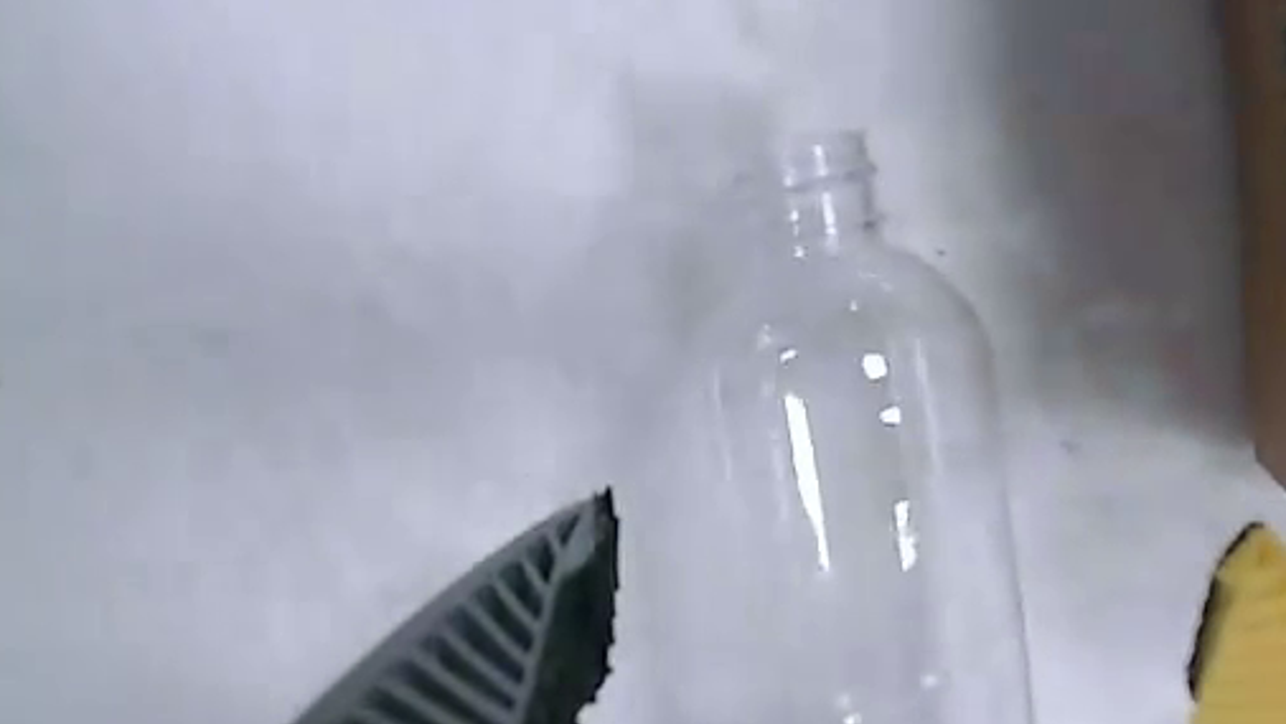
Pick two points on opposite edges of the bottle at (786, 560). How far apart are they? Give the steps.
Real span ≈ 5.6 cm
Edge pixels: (658, 574), (1009, 537)
Span in pixels = sqrt((1009 - 658)^2 + (574 - 537)^2) = 353 px
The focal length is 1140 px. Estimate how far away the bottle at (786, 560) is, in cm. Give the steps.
Distance = focal length * real span / span in pixels = 1140 * 5.6 / 353 = 18.1 cm
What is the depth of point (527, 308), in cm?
17.9
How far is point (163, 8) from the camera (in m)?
0.174
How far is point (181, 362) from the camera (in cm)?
18.7
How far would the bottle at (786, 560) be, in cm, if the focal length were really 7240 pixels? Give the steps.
Distance = focal length * real span / span in pixels = 7240 * 5.6 / 353 = 114.9 cm
